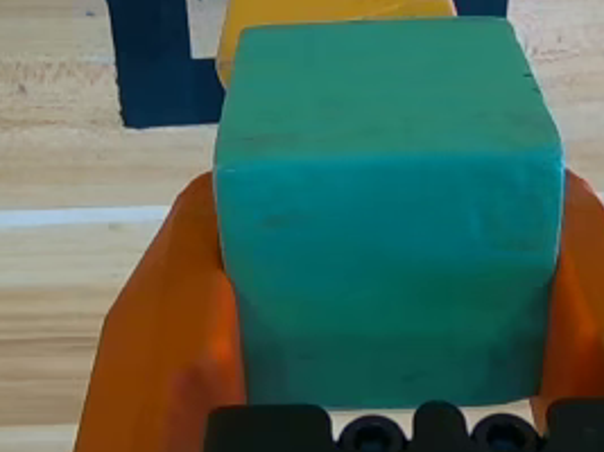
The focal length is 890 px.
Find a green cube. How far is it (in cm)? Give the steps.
Position in the image: (387, 152)
Endpoints: (218, 212), (562, 212)
Apparent size = 562 − 218 = 344 px
Physical size ≈ 4.0 cm
Distance = focal length × physical size / apparent size = 890 × 4.0 / 344 = 10.3 cm
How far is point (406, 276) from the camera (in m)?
0.109
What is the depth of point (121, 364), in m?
0.099
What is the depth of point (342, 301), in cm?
11.1
